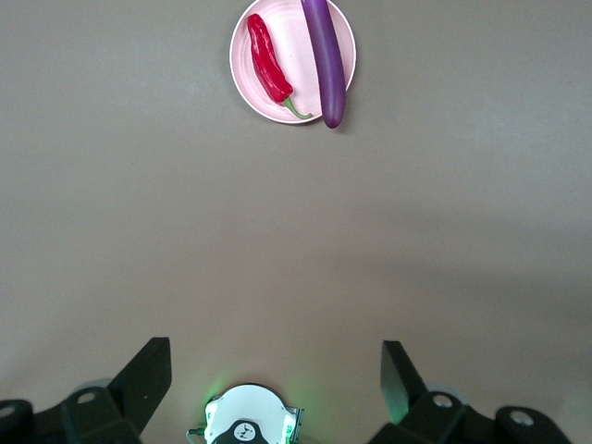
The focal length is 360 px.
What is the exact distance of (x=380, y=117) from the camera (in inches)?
23.59

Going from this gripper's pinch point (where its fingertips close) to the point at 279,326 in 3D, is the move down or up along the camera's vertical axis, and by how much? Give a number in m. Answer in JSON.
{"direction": "down", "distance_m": 0.134}

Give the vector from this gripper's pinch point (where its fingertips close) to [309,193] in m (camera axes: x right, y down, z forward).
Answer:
(0.029, -0.119, 0.469)

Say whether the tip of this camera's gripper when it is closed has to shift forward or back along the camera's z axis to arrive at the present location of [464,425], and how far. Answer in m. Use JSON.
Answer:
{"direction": "back", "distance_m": 0.066}

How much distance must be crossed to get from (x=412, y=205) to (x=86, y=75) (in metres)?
0.600

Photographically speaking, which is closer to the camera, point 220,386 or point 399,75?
point 399,75

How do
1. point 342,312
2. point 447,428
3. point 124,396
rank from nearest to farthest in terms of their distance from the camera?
point 447,428
point 124,396
point 342,312

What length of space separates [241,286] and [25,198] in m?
0.430

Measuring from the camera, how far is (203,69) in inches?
23.26

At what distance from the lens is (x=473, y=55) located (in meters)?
0.571

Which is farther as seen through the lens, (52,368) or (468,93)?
(52,368)

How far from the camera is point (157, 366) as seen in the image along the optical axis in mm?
137

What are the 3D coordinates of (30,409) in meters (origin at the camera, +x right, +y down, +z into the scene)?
(-0.077, 0.053, 0.102)

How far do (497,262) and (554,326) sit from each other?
17.8 centimetres

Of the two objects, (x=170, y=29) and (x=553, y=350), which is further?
(x=553, y=350)

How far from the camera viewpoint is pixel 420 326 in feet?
2.248

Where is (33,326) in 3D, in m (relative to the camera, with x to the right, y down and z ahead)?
(-0.535, 0.202, 0.717)

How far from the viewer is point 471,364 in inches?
27.57

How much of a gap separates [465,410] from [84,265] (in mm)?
741

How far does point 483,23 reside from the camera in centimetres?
55.9

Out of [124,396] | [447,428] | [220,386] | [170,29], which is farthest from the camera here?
[220,386]

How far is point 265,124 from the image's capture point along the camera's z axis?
609 millimetres

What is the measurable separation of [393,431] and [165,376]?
0.100 metres

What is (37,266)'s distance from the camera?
68.6 cm

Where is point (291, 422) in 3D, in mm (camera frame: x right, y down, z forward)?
(-15, 405, 735)

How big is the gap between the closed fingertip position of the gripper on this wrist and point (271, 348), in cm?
57.5

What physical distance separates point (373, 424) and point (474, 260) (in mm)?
398
